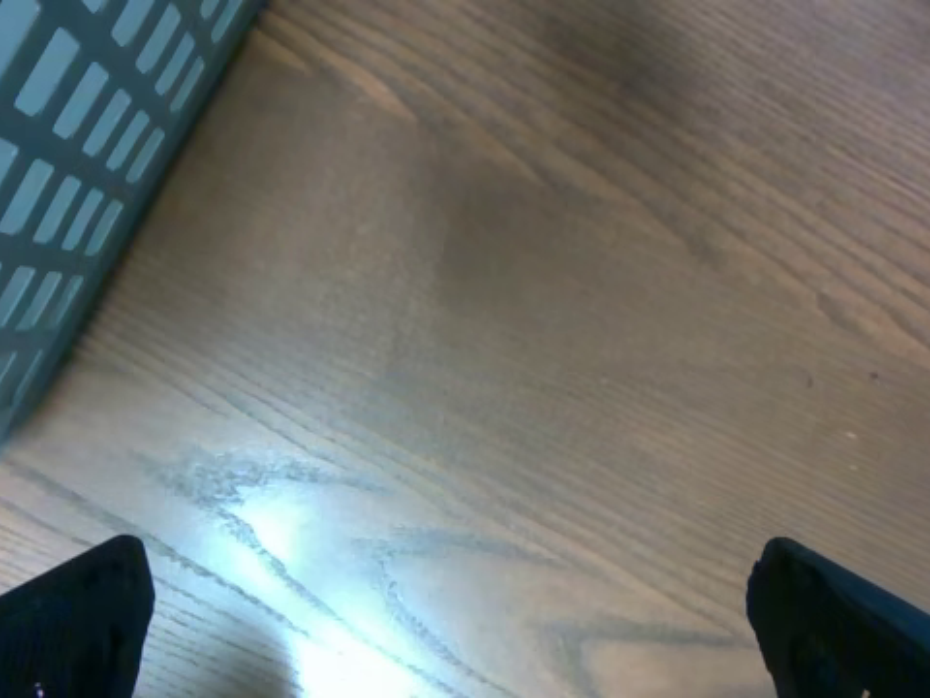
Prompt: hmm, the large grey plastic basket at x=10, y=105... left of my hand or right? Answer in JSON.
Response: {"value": "left"}

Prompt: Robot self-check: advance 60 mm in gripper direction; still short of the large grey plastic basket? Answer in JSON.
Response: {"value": true}

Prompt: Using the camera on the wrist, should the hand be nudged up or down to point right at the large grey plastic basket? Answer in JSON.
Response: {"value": "up"}

